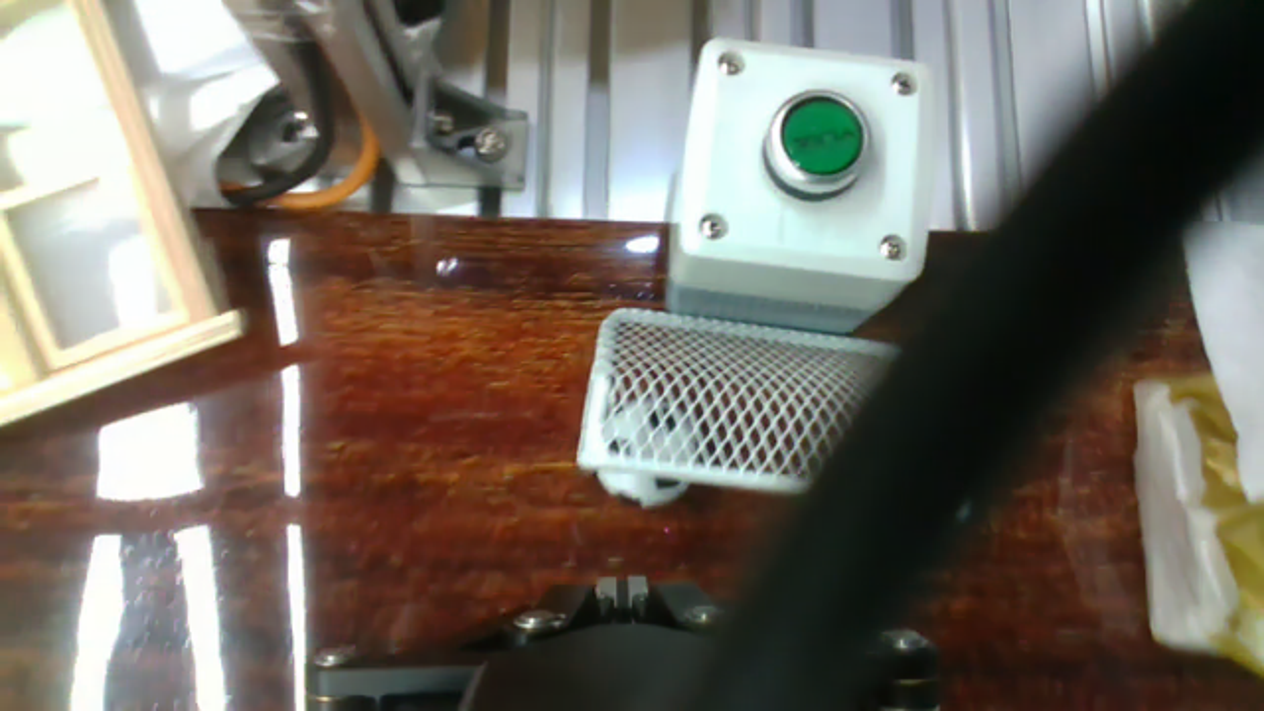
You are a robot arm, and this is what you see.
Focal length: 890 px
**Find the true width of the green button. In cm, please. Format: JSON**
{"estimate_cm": 2.3}

